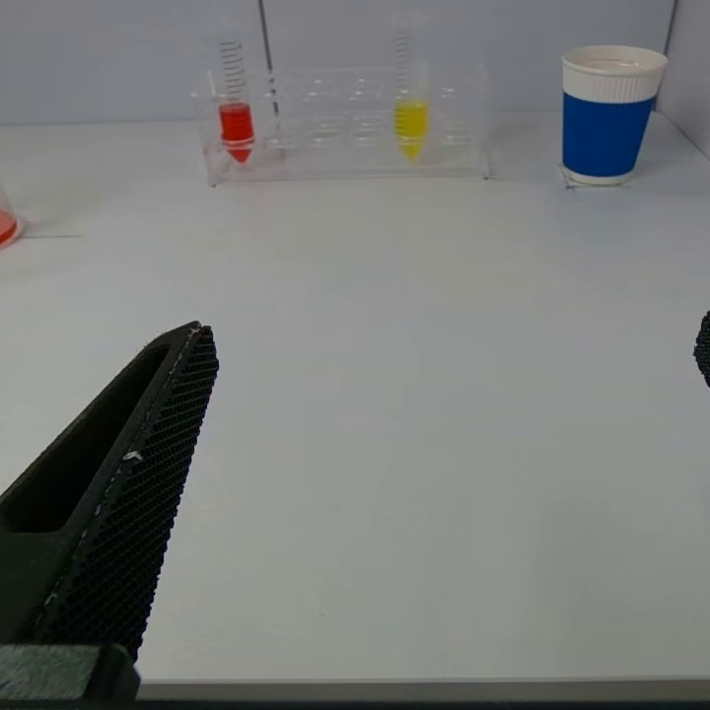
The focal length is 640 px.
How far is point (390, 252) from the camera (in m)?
0.446
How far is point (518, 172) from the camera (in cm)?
54.9
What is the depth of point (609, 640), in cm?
22.4
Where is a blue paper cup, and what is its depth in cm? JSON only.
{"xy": [614, 72], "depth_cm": 45.7}
